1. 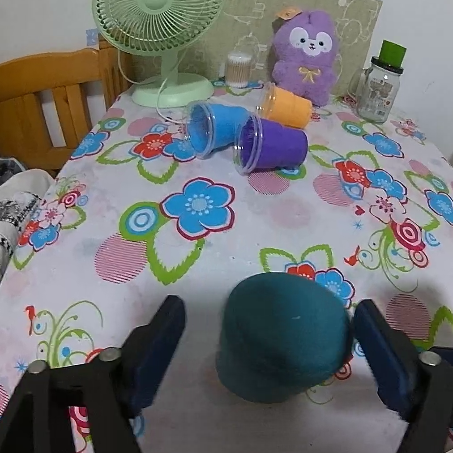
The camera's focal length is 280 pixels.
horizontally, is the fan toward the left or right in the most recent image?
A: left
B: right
A
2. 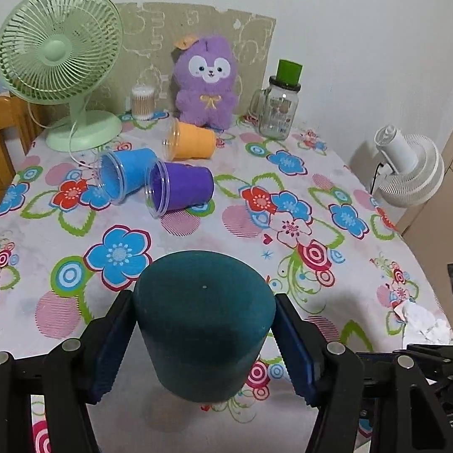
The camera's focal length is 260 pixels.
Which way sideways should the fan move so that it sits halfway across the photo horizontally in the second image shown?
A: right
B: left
B
